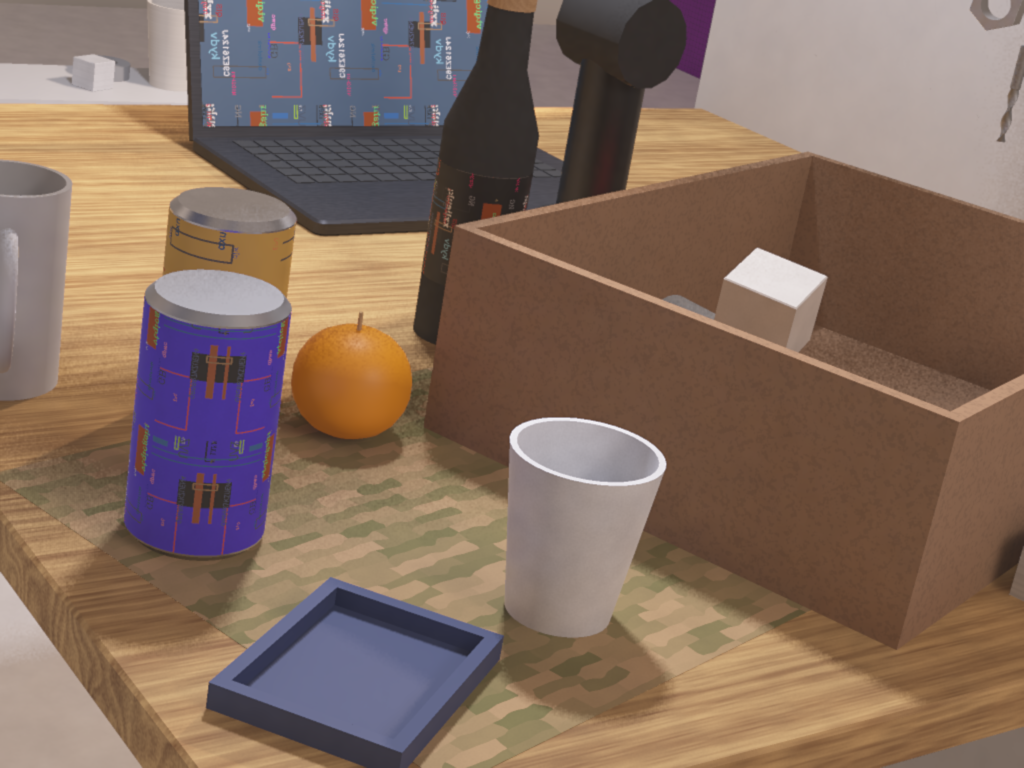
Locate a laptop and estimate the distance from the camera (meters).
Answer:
(335, 104), 1.532 meters

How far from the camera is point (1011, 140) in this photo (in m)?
1.605

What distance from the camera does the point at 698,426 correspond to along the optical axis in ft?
2.966

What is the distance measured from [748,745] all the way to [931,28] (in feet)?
3.511

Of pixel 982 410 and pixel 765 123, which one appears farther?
pixel 765 123

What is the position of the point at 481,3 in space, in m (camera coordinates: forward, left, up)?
(1.608, 0.027, 0.340)

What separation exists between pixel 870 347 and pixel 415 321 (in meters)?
0.335

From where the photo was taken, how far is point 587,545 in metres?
0.796

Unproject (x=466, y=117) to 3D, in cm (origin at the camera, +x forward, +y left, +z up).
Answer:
(109.5, 2.8, 16.2)

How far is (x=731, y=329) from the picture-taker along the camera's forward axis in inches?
34.90

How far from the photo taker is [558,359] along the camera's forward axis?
949 millimetres

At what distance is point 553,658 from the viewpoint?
2.628 ft

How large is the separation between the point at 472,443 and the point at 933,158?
83.7 centimetres

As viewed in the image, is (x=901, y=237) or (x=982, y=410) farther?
(x=901, y=237)

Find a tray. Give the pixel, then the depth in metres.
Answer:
(357, 675), 0.755 metres

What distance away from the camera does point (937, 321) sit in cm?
123.9

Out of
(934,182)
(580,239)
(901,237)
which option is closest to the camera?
(580,239)

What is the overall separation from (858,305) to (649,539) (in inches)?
16.08

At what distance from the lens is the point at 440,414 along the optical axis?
1008 mm
